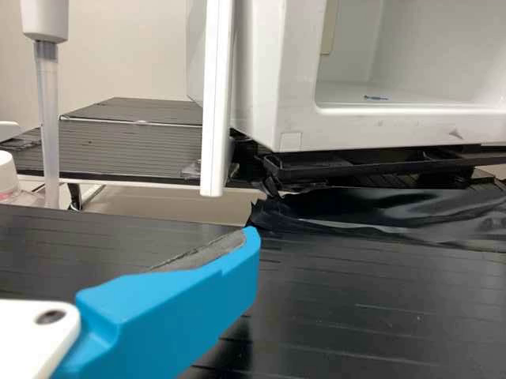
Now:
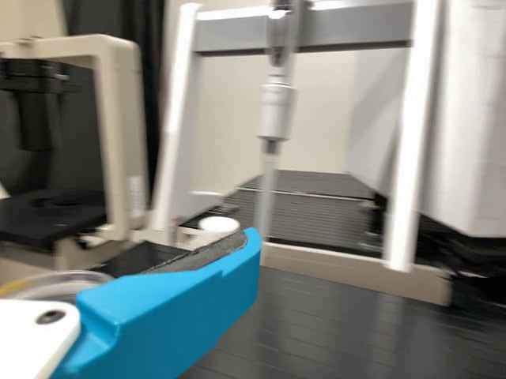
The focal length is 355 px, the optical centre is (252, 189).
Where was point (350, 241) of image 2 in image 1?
[175, 171]
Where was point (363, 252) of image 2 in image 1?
[185, 180]
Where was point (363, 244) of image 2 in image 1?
[191, 172]
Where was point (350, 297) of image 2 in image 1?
[148, 236]
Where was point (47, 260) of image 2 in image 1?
out of view
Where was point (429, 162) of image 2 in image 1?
[243, 71]
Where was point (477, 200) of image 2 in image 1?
[282, 111]
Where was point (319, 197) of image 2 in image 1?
[160, 126]
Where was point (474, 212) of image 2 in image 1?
[280, 126]
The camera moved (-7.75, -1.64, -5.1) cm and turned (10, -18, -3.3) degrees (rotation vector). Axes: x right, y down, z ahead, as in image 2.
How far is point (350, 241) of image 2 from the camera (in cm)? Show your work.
In image 1: (175, 171)
Lens distortion: small
Corrected for the turn = (175, 171) rotated by (-10, 18, 3.3) degrees = (287, 232)
Disparity in x = 287 − 350 = -63 px
Pixels from centre = 287 − 252 = 35 px
Depth = (focal length × move right − pixels from centre × move ahead) ÷ disparity = (355 × (-7.75) − 35 × (-5.1)) ÷ (-63) = (-2751.25 − (-178.5)) ÷ (-63) = -2572.75 ÷ (-63) = 40.8 cm
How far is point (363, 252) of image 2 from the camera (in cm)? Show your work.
In image 1: (185, 180)
Lens distortion: small
Corrected for the turn = (185, 180) rotated by (-10, 18, 3.3) degrees = (296, 242)
Disparity in x = 296 − 363 = -67 px
Pixels from centre = 296 − 252 = 44 px
Depth = (focal length × move right − pixels from centre × move ahead) ÷ disparity = (355 × (-7.75) − 44 × (-5.1)) ÷ (-67) = (-2751.25 − (-224.4)) ÷ (-67) = -2526.85 ÷ (-67) = 37.7 cm
